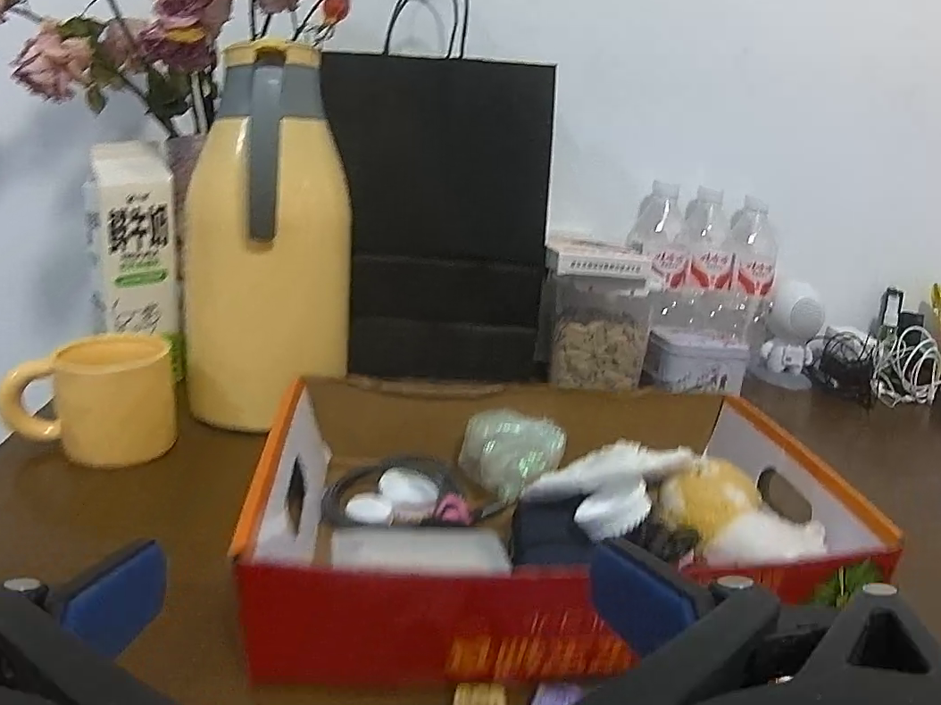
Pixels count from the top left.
Input: Consider two statements: the yellow mug is to the right of the yellow jug, and the yellow mug is to the left of the yellow jug. Which statement holds, the second claim or the first claim?
Output: The second claim.
Input: Which of the yellow jug or the yellow mug survives longer if the picture is cropped upward from its bottom?
Output: The yellow jug.
Input: If this photo were flipped vertically, which side would the yellow mug be on, right or left?
Output: Left.
Input: Suppose a half-photo thumbnail must include the part of the box near (316, 623). Which half, right or left, should it show?
Output: Left.
Input: If the image is revealed gradually from the bottom up, which of the yellow mug or the yellow jug appears last?
Output: The yellow jug.
